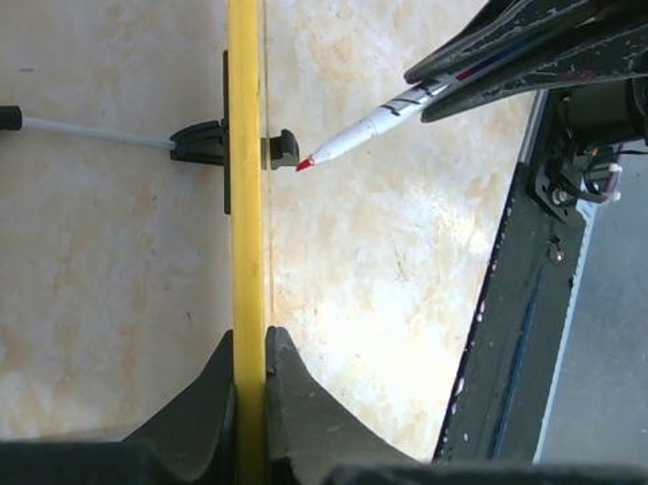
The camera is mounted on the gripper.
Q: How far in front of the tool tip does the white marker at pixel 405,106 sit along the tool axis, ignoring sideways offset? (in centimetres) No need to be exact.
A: Still 12 cm.
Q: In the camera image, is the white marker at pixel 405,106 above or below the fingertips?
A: The white marker at pixel 405,106 appears above the fingertips in the camera image.
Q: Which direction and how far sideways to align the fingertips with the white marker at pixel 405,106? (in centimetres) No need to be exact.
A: 6 cm to the right, roughly.
